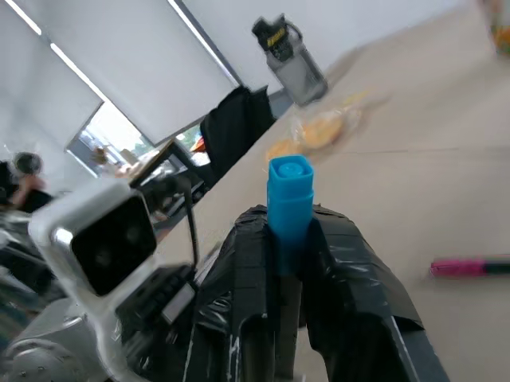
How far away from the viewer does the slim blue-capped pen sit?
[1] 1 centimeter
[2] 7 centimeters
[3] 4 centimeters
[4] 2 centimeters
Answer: [2] 7 centimeters
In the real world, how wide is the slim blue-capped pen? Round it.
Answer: 1 centimeter
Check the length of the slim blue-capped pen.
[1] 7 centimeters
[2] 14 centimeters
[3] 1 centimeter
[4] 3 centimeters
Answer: [4] 3 centimeters
